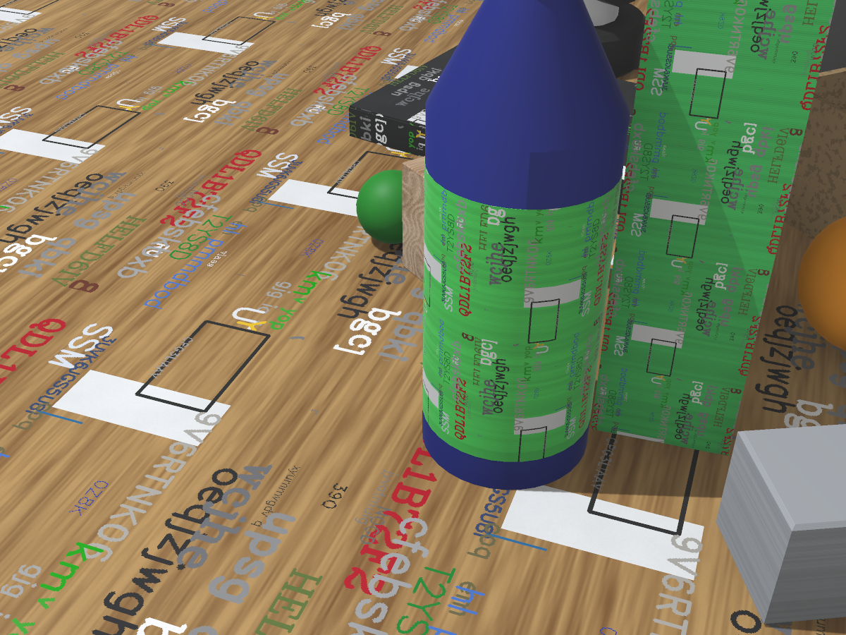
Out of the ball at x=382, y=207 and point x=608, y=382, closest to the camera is point x=608, y=382.
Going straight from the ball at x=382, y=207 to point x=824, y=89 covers 0.259m.
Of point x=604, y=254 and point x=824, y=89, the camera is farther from point x=824, y=89.
